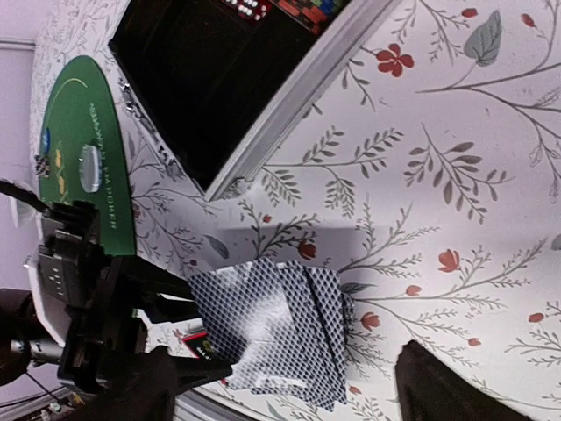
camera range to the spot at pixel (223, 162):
16.4 cm
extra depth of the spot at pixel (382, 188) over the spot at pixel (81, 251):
2.7 cm
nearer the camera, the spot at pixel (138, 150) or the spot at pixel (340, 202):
the spot at pixel (340, 202)
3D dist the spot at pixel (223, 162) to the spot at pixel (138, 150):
14.4 cm
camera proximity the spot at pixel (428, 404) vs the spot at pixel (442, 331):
the spot at pixel (428, 404)
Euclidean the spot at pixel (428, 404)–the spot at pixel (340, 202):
11.0 cm
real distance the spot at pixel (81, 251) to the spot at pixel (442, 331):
18.8 cm
